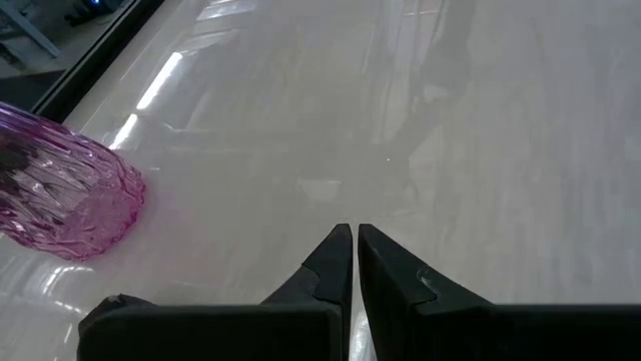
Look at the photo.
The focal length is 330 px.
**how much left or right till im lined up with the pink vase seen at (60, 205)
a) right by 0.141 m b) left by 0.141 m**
b

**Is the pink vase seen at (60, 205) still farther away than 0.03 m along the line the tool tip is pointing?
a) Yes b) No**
a

